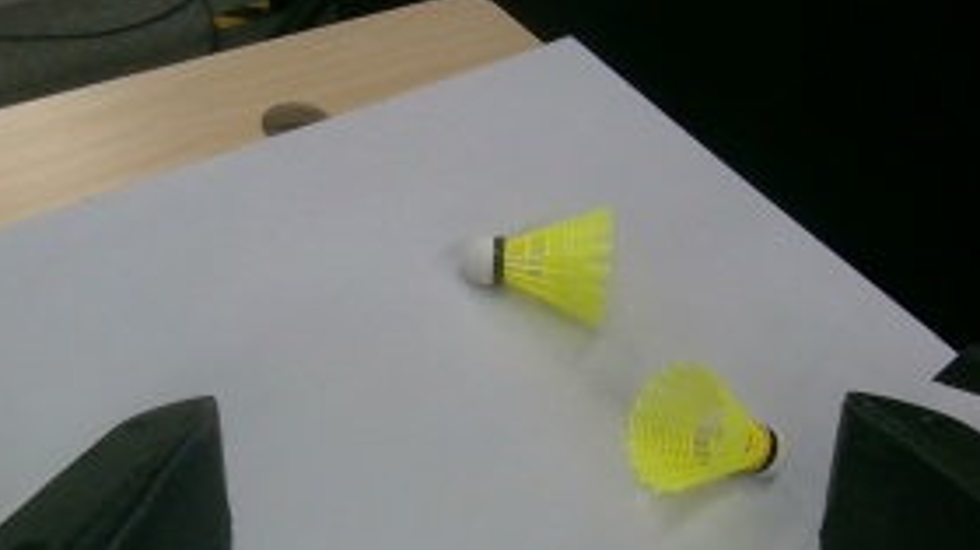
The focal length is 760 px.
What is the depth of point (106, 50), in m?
1.458
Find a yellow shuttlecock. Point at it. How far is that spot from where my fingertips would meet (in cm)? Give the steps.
Where the fingertips would meet: pixel (517, 439), depth ≈ 11.4 cm
Yellow shuttlecock: pixel (694, 439), depth ≈ 39.3 cm
Forward = object depth - fingertip depth = 39.3 - 11.4 = 27.9 cm
Right of the fingertips ≈ 11.5 cm
Down from the fingertips ≈ 1.9 cm
Straight-line distance = sqrt(forward^2 + right^2 + down^2) = sqrt(27.9^2 + 11.5^2 + 1.9^2) = 30.2 cm
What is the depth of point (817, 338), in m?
0.483
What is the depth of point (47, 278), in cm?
35.6
